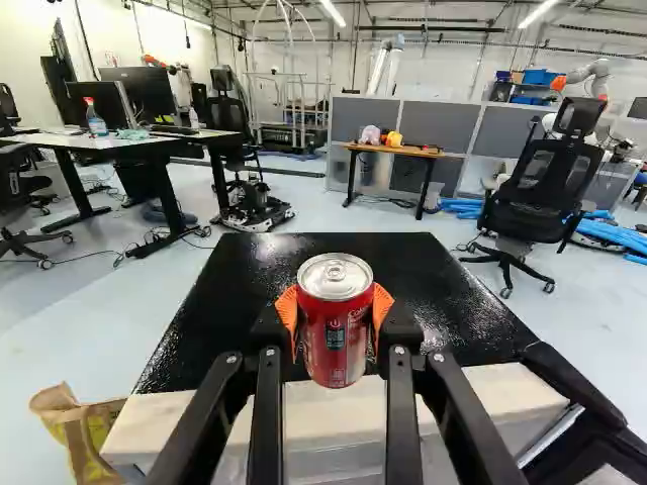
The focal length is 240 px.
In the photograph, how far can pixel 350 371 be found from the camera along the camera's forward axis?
195 millimetres

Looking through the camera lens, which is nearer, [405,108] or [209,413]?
[209,413]

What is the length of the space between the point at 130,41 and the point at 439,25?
7195 millimetres

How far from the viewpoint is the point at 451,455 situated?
0.099 m

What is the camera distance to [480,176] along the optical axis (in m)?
2.894

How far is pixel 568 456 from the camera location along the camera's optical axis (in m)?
0.247

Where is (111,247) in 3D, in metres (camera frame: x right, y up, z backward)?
(-1.778, 0.051, -1.907)

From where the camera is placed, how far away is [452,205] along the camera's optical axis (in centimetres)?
290.2

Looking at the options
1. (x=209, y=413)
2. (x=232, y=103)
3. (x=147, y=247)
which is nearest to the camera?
(x=209, y=413)

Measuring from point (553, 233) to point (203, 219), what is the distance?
9.461 feet

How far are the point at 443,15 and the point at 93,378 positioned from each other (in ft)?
28.507

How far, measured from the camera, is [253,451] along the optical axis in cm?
8.4

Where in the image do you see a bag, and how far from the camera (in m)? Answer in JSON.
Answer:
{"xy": [81, 445], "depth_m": 0.674}

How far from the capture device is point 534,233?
5.206ft

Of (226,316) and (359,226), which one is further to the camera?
(359,226)

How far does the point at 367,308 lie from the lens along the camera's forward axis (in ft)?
0.541

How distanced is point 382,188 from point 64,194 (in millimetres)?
3817

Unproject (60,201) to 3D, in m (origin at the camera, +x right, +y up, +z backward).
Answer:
(-3.149, 0.597, -2.683)
